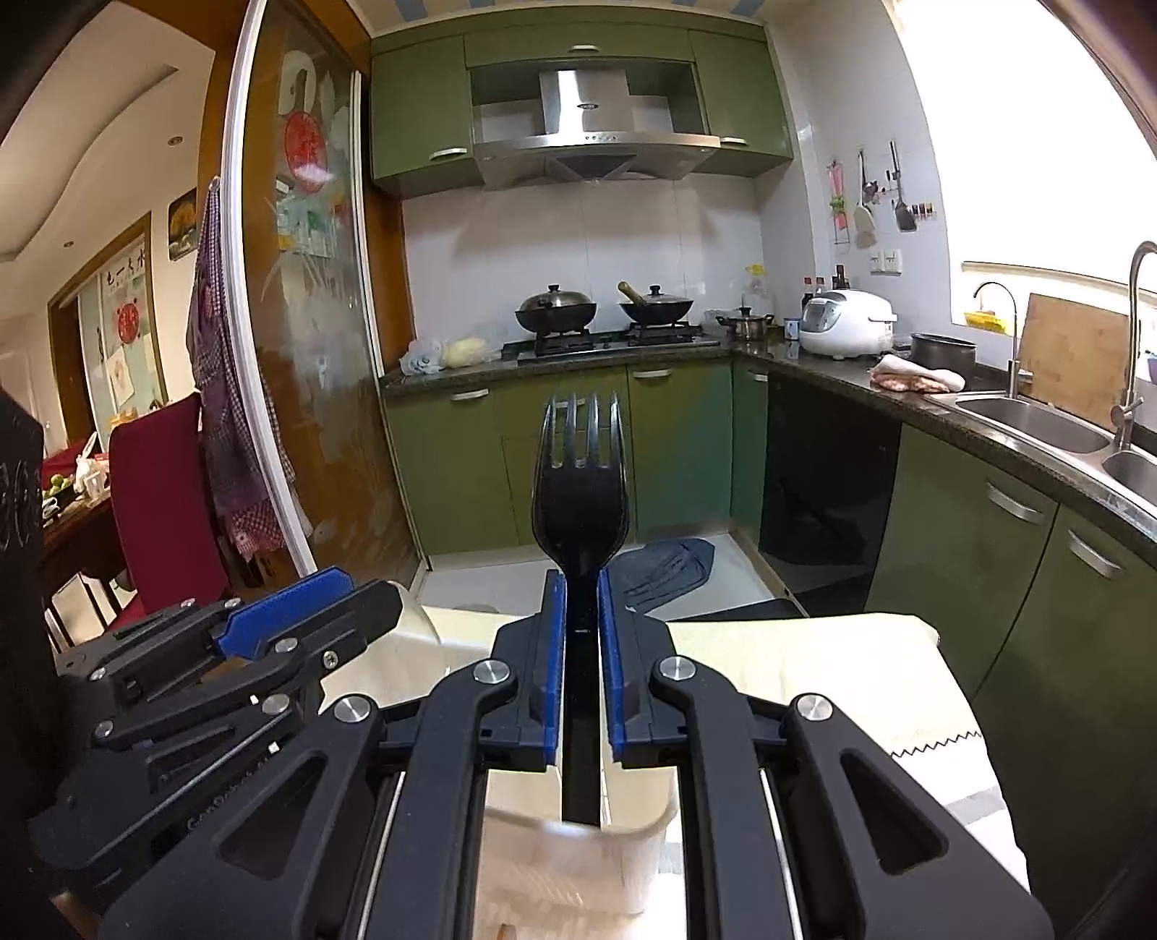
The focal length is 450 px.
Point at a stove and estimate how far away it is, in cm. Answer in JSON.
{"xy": [677, 334], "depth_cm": 166.0}
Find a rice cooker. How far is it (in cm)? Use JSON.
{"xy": [841, 325], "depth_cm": 106.7}
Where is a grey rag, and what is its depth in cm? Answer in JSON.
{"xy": [649, 575], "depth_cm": 161.7}
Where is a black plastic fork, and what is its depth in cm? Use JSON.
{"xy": [580, 513], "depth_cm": 11.7}
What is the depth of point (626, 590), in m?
1.561
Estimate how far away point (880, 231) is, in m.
1.131
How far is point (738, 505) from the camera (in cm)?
168.3
